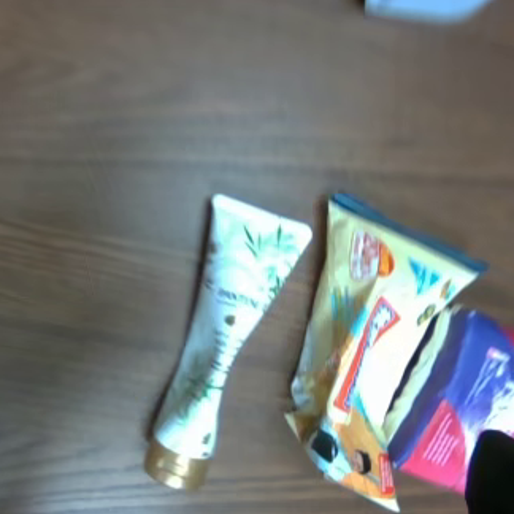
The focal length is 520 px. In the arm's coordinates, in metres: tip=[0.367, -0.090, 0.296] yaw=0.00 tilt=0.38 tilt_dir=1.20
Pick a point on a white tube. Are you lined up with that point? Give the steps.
White tube: pixel (257, 243)
Spot straight below the gripper: (129, 281)
Offset right in the image: about 0.094 m
Offset up in the image: about 0.030 m
Image right, in the arm's axes = (cos(yaw), sin(yaw)) = (cos(0.00), sin(0.00)) = (1.000, 0.000)
Image up, in the arm's axes = (-sin(yaw), cos(yaw)) = (0.000, 1.000)
Move = offset right * image right + offset up * image up = 0.094 * (1.000, 0.000) + 0.030 * (0.000, 1.000) = (0.094, 0.030) m
Goal = tip + move = (0.367, -0.090) + (0.094, 0.030) = (0.461, -0.060) m
Distance to move = sqrt(0.094^2 + 0.030^2) = 0.099 m
Lined up (within 0.02 m)? 0.099 >= 0.02, so no
